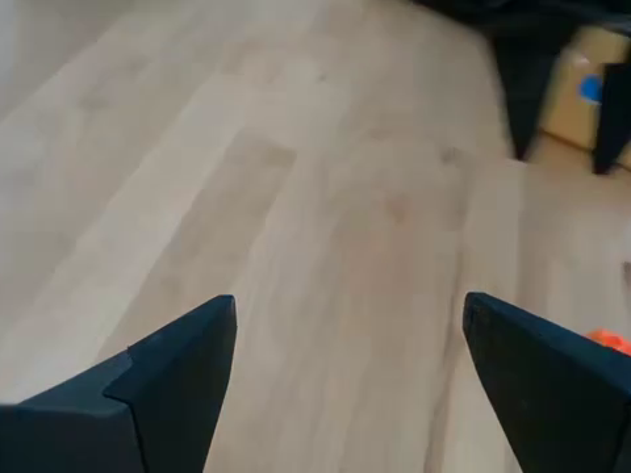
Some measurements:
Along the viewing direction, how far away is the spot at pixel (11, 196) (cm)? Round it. 25 centimeters
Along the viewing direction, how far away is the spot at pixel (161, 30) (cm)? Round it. 36 centimeters
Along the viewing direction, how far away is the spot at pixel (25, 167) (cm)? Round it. 27 centimeters
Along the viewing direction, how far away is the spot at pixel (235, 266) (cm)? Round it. 27 centimeters
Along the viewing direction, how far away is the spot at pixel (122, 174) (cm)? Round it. 28 centimeters
